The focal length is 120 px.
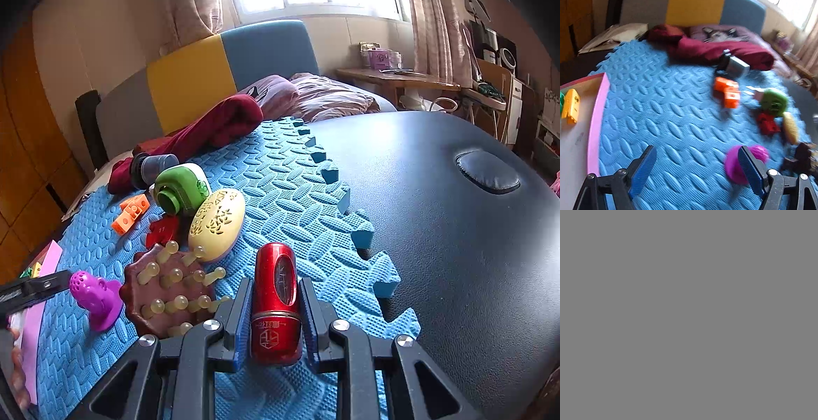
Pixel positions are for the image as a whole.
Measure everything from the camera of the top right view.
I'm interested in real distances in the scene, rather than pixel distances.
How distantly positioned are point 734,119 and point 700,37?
1.940 feet

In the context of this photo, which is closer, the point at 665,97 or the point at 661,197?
the point at 661,197

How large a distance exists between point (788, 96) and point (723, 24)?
0.717 meters

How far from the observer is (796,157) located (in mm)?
133

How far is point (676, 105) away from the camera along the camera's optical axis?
0.627ft

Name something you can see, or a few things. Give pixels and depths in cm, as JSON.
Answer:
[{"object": "pink-rimmed tray", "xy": [599, 113], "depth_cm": 14.2}, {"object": "dark red blanket", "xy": [717, 51], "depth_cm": 28.6}]

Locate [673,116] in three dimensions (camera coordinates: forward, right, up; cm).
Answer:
(17.7, -2.2, -1.7)

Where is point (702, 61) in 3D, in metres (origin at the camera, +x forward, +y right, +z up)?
(0.283, 0.032, 0.108)

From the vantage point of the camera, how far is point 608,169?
110mm

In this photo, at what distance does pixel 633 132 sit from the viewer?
0.151m

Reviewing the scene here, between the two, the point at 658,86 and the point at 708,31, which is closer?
the point at 658,86

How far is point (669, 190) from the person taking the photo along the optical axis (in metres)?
0.110

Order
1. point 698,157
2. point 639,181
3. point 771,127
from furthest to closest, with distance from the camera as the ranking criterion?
1. point 771,127
2. point 698,157
3. point 639,181

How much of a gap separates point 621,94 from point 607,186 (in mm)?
170

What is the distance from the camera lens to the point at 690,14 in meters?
0.675

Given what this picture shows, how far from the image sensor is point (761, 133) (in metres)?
0.180

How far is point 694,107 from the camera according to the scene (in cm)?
19.3

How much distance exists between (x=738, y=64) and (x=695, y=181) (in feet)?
0.758
